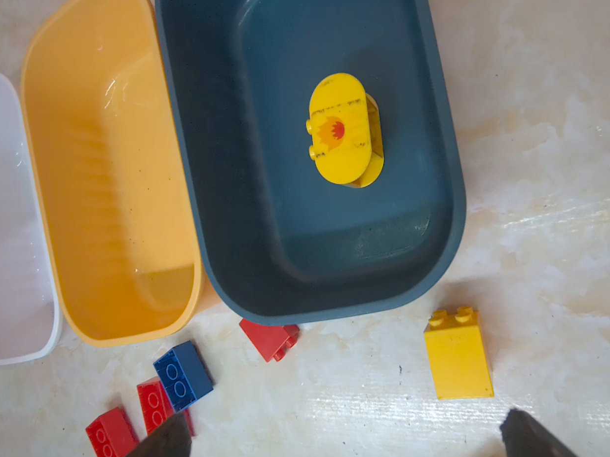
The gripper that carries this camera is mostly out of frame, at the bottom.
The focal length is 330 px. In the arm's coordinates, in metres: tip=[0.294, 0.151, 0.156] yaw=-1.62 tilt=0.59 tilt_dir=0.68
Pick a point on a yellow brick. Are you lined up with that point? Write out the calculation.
Yellow brick: at (452, 334)
Where the gripper would land: (428, 313)
Offset right in the picture ~ 0.019 m
Offset up in the picture ~ -0.003 m
Picture right, in the arm's axes = (cos(yaw), sin(yaw)) = (cos(-1.62), sin(-1.62)) = (-0.049, -0.999)
Picture up, in the arm's axes = (-sin(yaw), cos(yaw)) = (0.999, -0.049)
Move = offset right * picture right + offset up * picture up = 0.019 * (-0.049, -0.999) + (-0.003) * (0.999, -0.049) = (-0.004, -0.019) m
Target = tip + move = (0.294, 0.151) + (-0.004, -0.019) = (0.290, 0.132) m
Length of the move = sqrt((-0.004)**2 + (-0.019)**2) = 0.019 m
Lined up (within 0.02 m)? 0.019 < 0.02, so yes
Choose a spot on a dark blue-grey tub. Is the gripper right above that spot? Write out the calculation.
Dark blue-grey tub: at (314, 250)
Where the gripper would land: (428, 313)
Offset right in the picture ~ -0.084 m
Offset up in the picture ~ 0.039 m
Picture right, in the arm's axes = (cos(yaw), sin(yaw)) = (cos(-1.62), sin(-1.62)) = (-0.049, -0.999)
Picture up, in the arm's axes = (-sin(yaw), cos(yaw)) = (0.999, -0.049)
Move = offset right * picture right + offset up * picture up = -0.084 * (-0.049, -0.999) + 0.039 * (0.999, -0.049) = (0.043, 0.082) m
Target = tip + move = (0.294, 0.151) + (0.043, 0.082) = (0.337, 0.233) m
Length of the move = sqrt(0.043**2 + 0.082**2) = 0.093 m
Lined up (within 0.02 m)? 0.093 >= 0.02, so no
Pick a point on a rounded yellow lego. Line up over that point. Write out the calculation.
Rounded yellow lego: at (343, 124)
Where the gripper would land: (428, 313)
Offset right in the picture ~ -0.046 m
Offset up in the picture ~ 0.113 m
Picture right, in the arm's axes = (cos(yaw), sin(yaw)) = (cos(-1.62), sin(-1.62)) = (-0.049, -0.999)
Picture up, in the arm's axes = (-sin(yaw), cos(yaw)) = (0.999, -0.049)
Move = offset right * picture right + offset up * picture up = -0.046 * (-0.049, -0.999) + 0.113 * (0.999, -0.049) = (0.115, 0.040) m
Target = tip + move = (0.294, 0.151) + (0.115, 0.040) = (0.409, 0.191) m
Length of the move = sqrt(0.115**2 + 0.040**2) = 0.122 m
Lined up to begin with (within 0.02 m)? 0.122 >= 0.02, so no
